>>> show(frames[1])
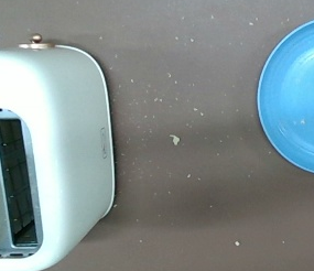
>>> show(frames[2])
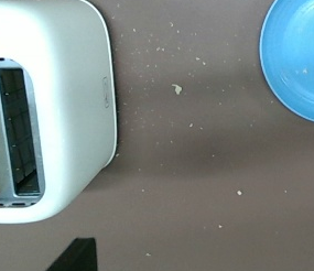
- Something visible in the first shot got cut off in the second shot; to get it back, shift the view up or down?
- Up.
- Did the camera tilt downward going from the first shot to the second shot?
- Yes.
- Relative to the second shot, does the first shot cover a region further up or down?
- Up.
